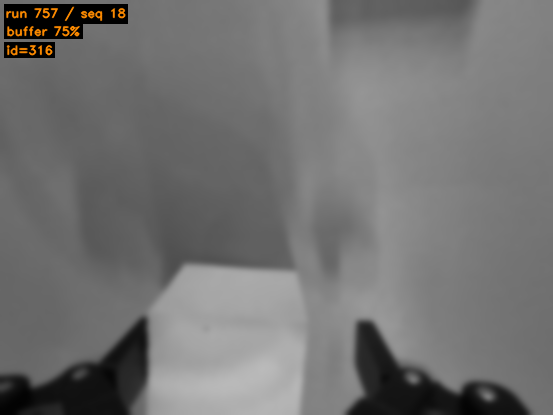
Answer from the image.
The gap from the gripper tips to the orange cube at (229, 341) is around 4.3 centimeters.
